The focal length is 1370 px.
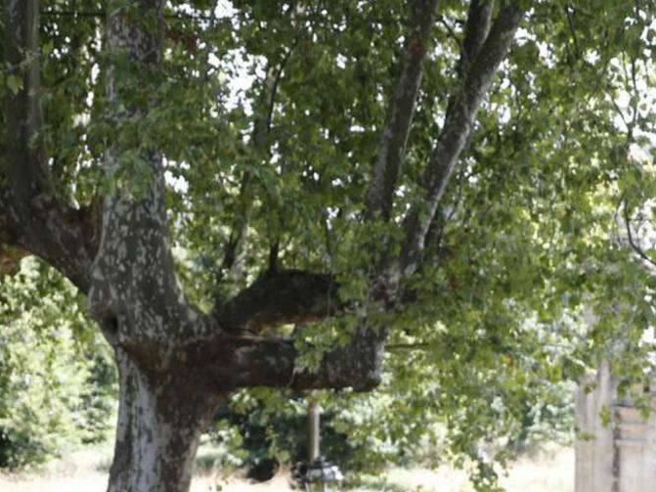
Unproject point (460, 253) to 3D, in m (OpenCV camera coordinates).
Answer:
(0.95, 0.06, 9.75)

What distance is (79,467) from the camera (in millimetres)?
35946

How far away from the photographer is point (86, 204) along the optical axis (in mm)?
10619

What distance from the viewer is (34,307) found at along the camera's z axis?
49.5ft

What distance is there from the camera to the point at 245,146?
28.0 ft

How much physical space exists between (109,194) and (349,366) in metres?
2.04

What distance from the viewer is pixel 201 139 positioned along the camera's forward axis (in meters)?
8.20

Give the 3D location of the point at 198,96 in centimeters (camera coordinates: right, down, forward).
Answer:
(-78, -90, 827)

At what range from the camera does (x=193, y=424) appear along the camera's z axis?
9.13 metres

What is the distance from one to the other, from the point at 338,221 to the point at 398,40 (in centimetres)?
182

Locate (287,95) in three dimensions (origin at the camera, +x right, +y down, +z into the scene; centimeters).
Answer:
(-29, -109, 989)

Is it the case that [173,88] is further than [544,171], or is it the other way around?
[544,171]

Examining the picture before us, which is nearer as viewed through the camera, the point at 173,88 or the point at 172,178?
the point at 173,88

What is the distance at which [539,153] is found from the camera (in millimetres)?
10044

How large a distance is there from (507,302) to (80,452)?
2813cm

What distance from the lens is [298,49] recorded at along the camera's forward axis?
375 inches

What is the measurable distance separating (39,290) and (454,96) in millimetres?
6263

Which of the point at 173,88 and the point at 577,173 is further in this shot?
the point at 577,173

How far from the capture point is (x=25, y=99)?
30.9ft

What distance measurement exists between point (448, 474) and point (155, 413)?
2822cm

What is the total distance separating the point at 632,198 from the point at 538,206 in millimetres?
1249
